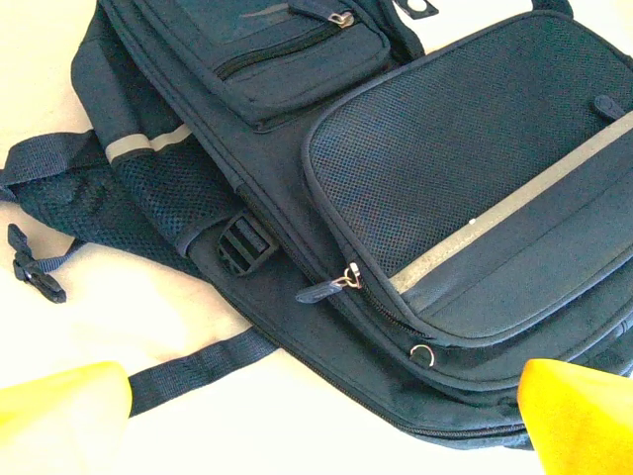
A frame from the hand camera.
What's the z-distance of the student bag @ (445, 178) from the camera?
That's 8.6 in.
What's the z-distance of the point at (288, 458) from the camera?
That's 10.2 in.
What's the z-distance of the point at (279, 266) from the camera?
That's 9.6 in.
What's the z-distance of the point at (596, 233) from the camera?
That's 8.8 in.
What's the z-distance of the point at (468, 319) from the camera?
That's 7.6 in.
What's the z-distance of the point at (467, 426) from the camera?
That's 8.7 in.
